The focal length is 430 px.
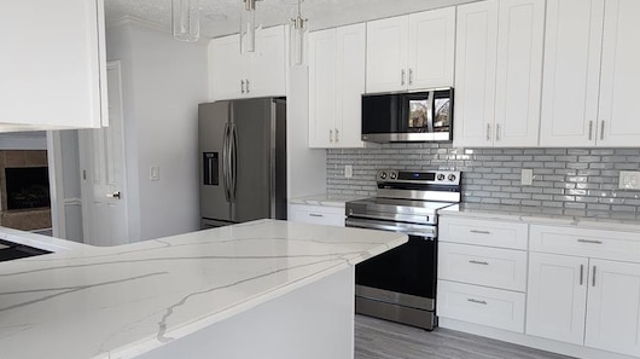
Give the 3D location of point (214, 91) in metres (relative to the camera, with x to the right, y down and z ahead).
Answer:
(-1.01, -0.84, 4.20)

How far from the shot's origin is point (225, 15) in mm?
3441

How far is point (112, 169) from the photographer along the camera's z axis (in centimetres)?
385

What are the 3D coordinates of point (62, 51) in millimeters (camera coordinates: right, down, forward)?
(-520, -258, 898)

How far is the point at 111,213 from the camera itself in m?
3.89

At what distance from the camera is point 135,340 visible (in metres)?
0.87

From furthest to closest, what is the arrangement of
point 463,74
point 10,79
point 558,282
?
point 463,74
point 558,282
point 10,79

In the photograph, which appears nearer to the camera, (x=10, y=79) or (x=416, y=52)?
(x=10, y=79)

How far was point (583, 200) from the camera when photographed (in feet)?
9.88

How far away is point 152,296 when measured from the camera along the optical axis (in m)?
1.14

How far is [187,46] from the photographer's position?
4021mm

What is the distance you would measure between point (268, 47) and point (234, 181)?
1.20 m

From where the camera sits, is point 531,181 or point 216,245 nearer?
point 216,245

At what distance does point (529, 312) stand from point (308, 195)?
2018 mm

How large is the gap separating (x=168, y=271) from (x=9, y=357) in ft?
1.97

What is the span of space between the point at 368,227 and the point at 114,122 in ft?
7.68

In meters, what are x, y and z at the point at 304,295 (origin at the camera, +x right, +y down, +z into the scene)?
(-0.06, 0.48, 1.78)

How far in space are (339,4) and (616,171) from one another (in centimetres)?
225

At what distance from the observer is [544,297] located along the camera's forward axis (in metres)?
2.70

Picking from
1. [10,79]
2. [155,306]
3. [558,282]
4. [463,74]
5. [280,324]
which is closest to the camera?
[10,79]

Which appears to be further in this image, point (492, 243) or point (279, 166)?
point (279, 166)

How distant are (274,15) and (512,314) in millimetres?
2821

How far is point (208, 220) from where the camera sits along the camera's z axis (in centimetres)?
401
